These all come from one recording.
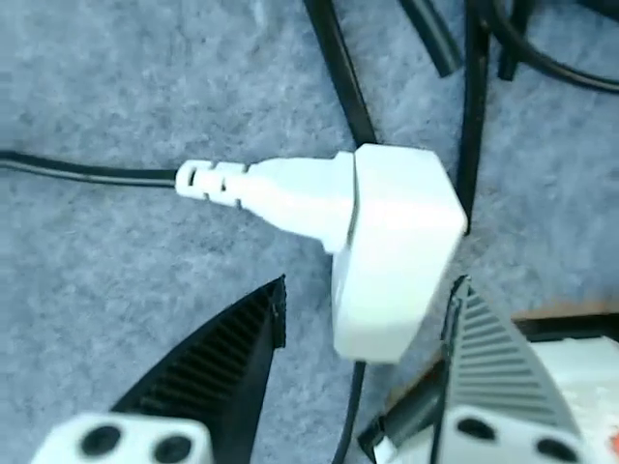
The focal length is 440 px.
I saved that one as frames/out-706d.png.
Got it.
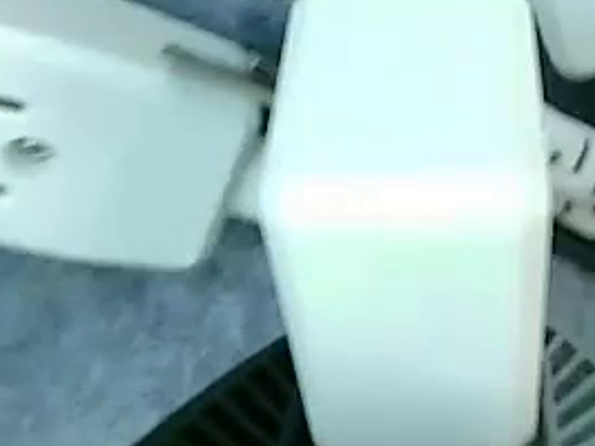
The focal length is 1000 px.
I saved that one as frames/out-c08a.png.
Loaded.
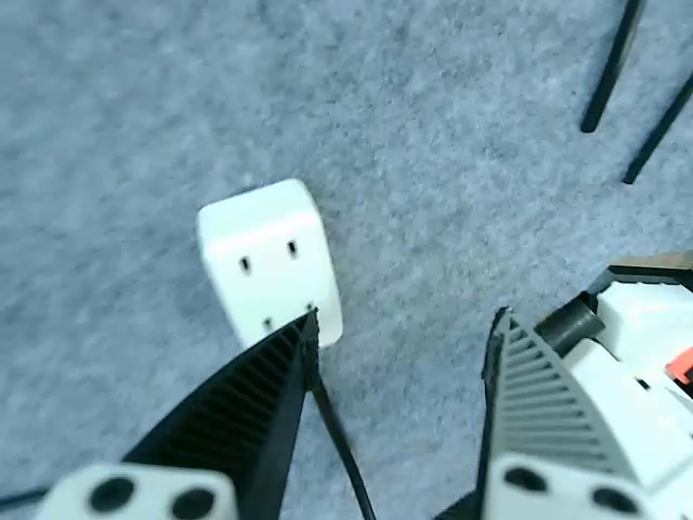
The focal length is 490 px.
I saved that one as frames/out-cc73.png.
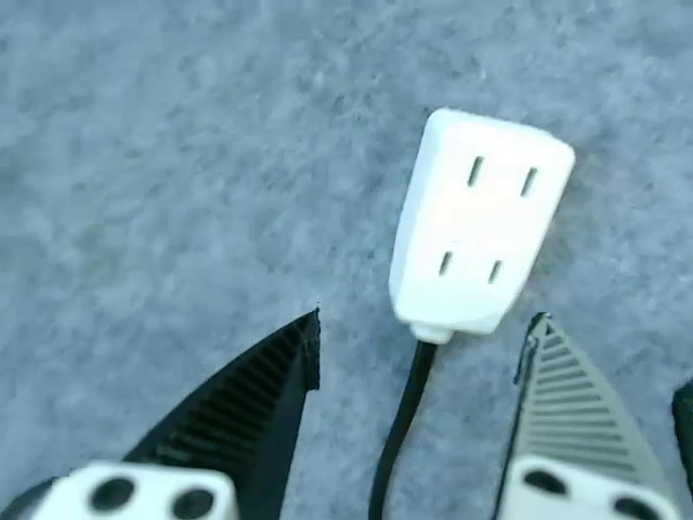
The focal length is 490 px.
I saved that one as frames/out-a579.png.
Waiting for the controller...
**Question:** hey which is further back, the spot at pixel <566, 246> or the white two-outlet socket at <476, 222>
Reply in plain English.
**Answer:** The spot at pixel <566, 246>, I'd say.

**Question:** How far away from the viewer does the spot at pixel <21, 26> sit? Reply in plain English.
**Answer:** The camera is 4.4 inches from the spot at pixel <21, 26>.

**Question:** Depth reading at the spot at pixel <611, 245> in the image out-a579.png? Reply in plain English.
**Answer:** Roughly 5.2 inches.

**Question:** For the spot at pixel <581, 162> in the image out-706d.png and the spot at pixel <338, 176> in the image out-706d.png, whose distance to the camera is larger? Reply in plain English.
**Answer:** The spot at pixel <581, 162> in the image out-706d.png lies farther out.

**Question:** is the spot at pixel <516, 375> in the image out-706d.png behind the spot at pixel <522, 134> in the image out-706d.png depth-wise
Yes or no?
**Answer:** No.

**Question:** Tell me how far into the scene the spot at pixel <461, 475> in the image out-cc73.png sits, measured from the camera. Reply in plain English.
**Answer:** Looks like 10.4 inches.

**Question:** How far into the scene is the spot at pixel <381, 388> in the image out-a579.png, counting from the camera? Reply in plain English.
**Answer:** I'd estimate 6.0 inches.

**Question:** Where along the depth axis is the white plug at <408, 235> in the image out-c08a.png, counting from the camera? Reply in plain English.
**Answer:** It's about 3.3 inches away.

